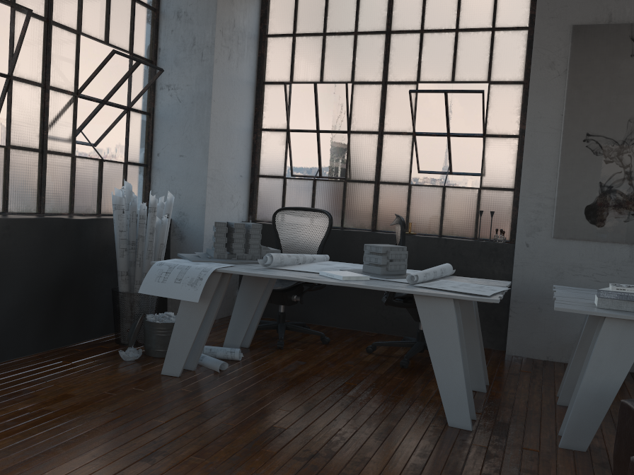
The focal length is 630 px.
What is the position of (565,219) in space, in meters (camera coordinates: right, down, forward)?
(1.94, -0.14, 4.88)

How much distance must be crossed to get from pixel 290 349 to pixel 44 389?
185 cm

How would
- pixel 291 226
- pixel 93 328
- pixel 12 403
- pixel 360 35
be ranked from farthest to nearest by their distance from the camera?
pixel 360 35
pixel 291 226
pixel 93 328
pixel 12 403

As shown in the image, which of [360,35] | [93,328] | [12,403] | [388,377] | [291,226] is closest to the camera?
[12,403]

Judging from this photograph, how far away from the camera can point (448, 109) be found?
531 centimetres

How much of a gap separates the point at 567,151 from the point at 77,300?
3.84m

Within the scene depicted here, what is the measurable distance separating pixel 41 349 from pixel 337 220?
9.18 ft

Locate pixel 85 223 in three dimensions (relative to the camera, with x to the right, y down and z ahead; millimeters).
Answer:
(-1654, -103, 4506)

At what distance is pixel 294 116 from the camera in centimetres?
596

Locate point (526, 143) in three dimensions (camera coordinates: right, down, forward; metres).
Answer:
(1.66, -0.74, 4.98)

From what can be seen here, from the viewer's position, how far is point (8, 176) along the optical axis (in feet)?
13.6

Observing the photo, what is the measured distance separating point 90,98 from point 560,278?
154 inches

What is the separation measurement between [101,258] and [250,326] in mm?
1218

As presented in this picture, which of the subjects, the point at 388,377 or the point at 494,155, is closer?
the point at 388,377

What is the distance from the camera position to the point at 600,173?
15.7 ft

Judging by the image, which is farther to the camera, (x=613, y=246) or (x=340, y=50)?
(x=340, y=50)

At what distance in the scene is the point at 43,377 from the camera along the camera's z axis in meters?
3.66

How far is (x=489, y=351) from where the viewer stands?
5143 millimetres

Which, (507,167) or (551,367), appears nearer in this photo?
(551,367)

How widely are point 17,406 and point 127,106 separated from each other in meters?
2.85

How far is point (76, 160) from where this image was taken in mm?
4727

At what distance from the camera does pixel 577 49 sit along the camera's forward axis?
15.8 ft

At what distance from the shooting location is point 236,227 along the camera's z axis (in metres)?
4.16
